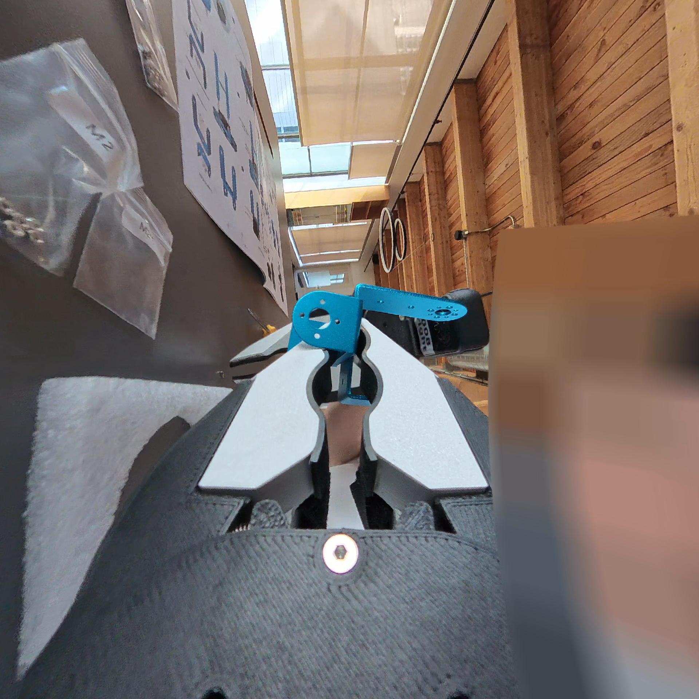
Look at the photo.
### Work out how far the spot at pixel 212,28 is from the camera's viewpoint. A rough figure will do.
Depth: 11 inches.

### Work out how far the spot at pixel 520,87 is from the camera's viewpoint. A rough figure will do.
Depth: 105 inches.

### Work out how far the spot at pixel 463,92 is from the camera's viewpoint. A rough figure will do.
Depth: 152 inches.

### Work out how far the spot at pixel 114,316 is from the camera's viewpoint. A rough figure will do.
Depth: 4 inches.

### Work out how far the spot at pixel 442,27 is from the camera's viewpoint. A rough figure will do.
Depth: 128 inches.

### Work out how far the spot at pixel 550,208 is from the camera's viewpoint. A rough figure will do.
Depth: 107 inches.

